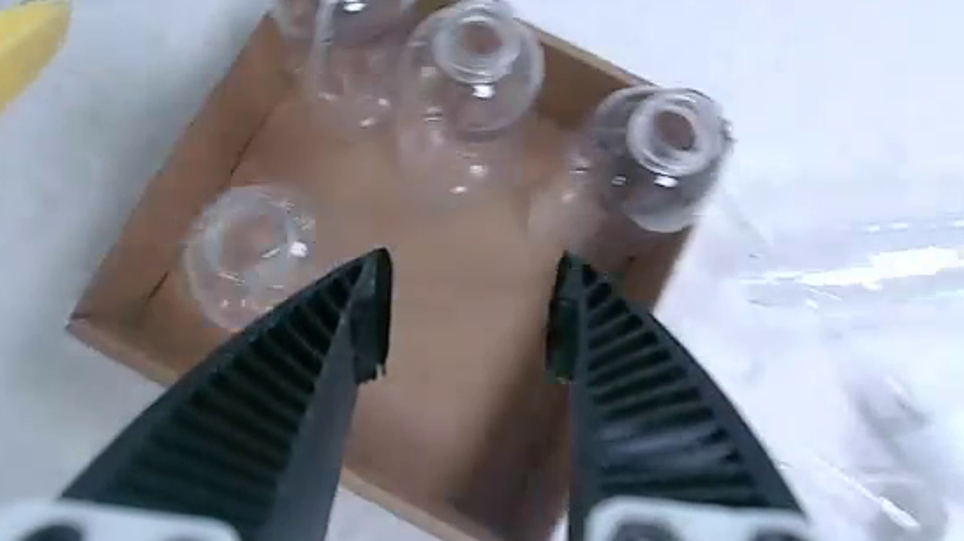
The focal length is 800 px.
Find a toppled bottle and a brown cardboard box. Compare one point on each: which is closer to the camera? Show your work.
Toppled bottle: at (642, 168), depth ≈ 20.6 cm
Brown cardboard box: at (457, 446), depth ≈ 27.8 cm
Depths: 20.6 < 27.8
Closer: toppled bottle
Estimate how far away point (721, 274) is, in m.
0.301
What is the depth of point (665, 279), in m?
0.248
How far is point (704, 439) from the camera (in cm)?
9.2
